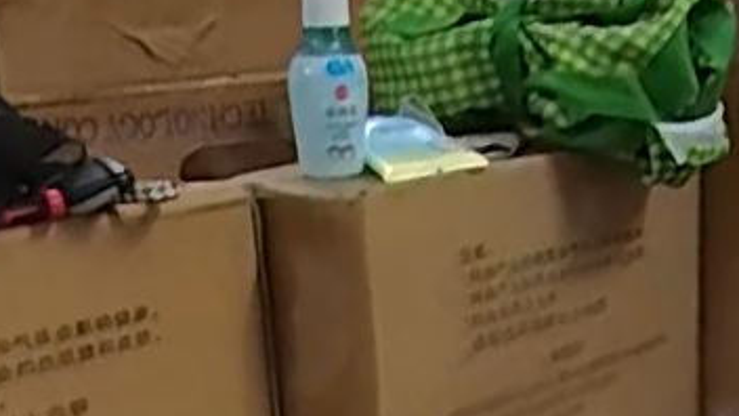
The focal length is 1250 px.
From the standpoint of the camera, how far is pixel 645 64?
65.5 centimetres

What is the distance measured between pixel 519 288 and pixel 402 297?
0.260ft

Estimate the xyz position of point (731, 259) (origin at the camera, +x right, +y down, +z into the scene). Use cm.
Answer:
(21.4, 3.1, 74.3)

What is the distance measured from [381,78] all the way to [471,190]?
142mm

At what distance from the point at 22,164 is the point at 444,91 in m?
0.262

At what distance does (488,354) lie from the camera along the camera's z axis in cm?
64.6

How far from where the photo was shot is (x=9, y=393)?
533 millimetres

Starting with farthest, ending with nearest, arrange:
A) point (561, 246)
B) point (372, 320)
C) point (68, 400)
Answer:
point (561, 246) > point (372, 320) > point (68, 400)

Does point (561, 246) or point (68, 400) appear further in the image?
point (561, 246)

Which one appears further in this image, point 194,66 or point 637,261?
point 194,66

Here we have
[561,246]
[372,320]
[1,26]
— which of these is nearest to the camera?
[372,320]

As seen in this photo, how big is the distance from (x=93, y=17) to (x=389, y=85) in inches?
7.96

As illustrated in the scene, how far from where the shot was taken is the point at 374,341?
61.1 centimetres

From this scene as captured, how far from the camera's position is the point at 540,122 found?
2.261ft

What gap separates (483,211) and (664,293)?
170 mm

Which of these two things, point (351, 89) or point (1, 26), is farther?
point (1, 26)

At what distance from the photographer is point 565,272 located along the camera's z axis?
26.99 inches

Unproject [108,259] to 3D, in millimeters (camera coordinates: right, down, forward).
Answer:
(-116, 23, 555)

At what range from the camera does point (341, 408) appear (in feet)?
2.076

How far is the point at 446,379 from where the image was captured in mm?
633

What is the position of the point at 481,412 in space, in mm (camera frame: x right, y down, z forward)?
(58, 106, 646)

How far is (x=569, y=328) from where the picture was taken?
0.689 metres
